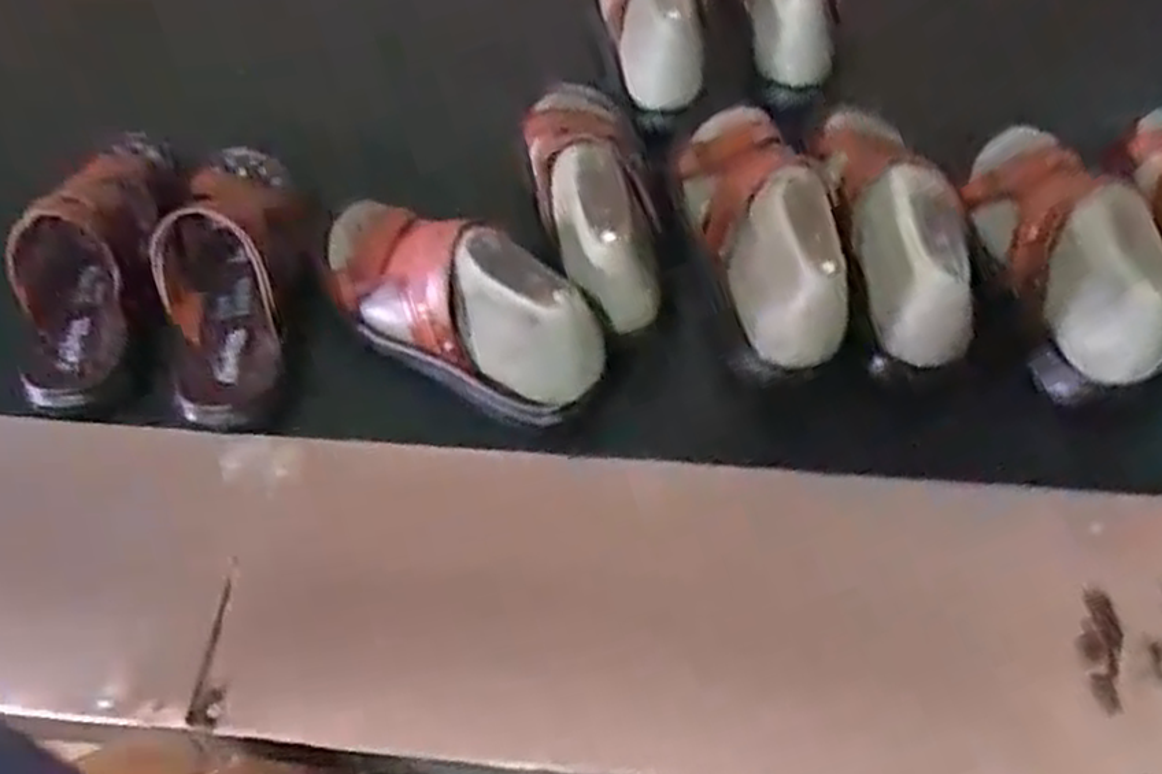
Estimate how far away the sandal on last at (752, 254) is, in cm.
79.6
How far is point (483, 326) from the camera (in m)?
0.736
